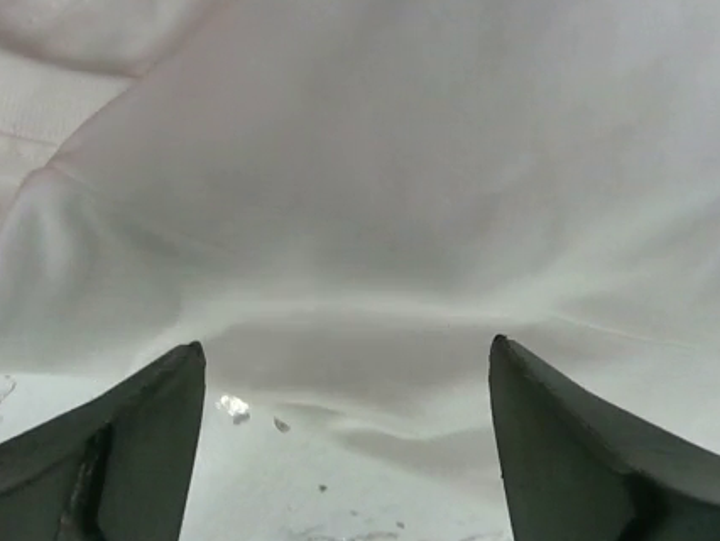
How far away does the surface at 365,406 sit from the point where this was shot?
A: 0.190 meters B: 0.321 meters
A: 0.190 meters
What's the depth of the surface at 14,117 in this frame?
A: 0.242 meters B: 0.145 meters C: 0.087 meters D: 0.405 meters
B: 0.145 meters
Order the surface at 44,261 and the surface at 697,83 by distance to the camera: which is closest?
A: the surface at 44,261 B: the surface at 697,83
A: the surface at 44,261
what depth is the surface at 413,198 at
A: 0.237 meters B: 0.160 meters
B: 0.160 meters
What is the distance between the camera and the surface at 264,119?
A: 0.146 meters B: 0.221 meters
A: 0.146 meters
